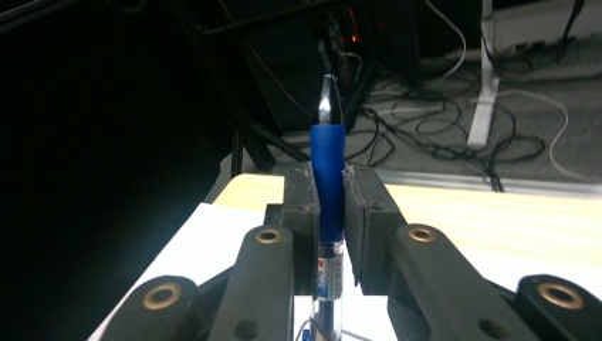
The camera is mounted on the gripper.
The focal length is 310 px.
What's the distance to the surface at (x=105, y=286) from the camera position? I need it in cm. about 92.8 cm
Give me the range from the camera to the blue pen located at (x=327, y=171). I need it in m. about 0.103 m
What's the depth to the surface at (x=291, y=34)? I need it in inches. about 52.3 in
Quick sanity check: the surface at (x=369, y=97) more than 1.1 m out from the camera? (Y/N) Y
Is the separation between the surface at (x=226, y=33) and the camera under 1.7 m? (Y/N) Y
